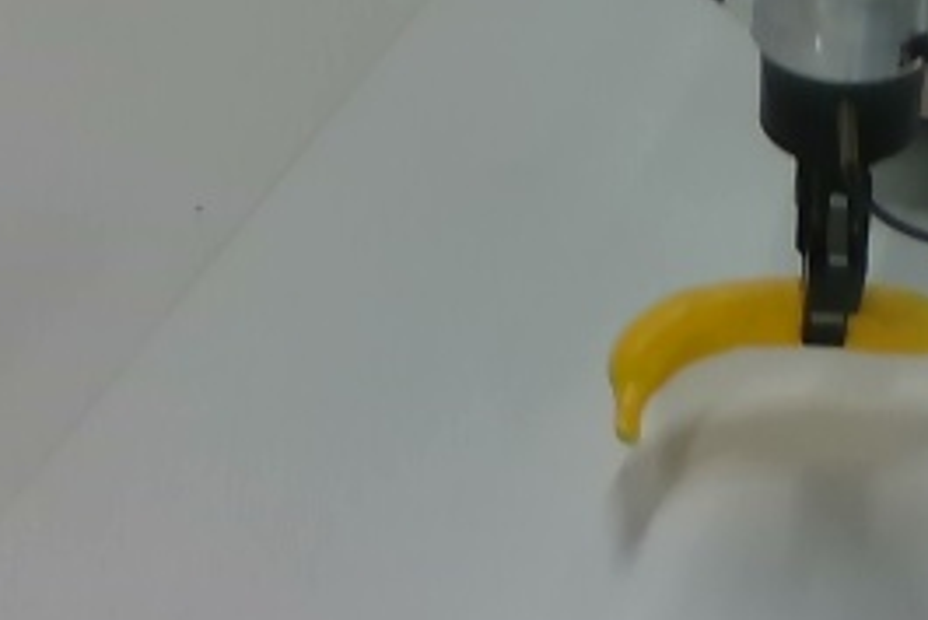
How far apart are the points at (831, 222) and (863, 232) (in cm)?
3.9
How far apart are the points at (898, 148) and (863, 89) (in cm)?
4.4
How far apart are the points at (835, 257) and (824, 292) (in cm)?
3.0
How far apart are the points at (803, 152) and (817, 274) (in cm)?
5.7
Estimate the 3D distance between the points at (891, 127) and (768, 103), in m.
0.06
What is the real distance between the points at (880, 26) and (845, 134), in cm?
6.5
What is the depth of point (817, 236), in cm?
102.4
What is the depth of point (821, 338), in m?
1.05
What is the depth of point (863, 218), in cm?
100.7
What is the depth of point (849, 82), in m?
0.96
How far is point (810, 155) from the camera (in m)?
0.97
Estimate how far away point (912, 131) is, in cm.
97.3
